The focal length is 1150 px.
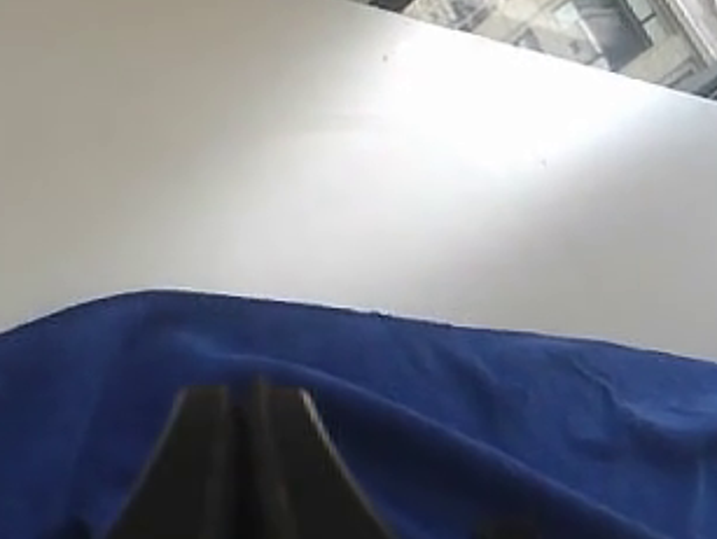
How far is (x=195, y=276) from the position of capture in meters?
0.433

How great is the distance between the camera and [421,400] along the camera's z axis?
482 millimetres

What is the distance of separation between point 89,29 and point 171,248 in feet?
0.365

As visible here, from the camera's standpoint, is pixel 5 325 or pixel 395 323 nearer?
pixel 5 325

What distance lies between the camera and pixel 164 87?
1.594 ft

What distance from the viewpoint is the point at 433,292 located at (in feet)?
1.764

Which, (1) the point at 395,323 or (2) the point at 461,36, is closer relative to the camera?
(1) the point at 395,323

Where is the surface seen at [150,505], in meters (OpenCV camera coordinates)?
(-0.016, 0.019, 0.092)

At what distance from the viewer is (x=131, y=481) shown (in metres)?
0.361

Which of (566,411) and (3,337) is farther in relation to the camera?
(566,411)

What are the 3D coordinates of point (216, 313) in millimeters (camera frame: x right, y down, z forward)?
(-53, 17, 424)

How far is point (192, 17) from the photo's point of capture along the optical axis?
1.745 feet

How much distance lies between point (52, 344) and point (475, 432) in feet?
0.657

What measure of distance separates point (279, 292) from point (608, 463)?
0.184m

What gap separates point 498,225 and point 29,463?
33.8 centimetres

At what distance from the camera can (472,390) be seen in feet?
1.667

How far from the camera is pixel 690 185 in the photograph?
83.5 centimetres

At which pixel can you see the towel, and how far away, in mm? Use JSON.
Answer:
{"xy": [489, 404], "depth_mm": 510}
